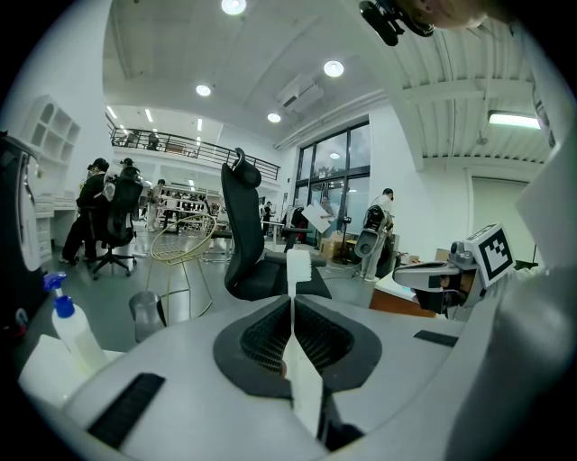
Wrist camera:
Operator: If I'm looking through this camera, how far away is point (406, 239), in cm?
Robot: 239.6
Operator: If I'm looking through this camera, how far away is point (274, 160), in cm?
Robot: 605.8
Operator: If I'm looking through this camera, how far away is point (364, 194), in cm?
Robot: 355.2
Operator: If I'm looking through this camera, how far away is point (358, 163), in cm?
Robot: 370.4
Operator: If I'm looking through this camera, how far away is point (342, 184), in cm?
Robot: 414.2
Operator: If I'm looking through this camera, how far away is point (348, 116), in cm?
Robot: 352.1
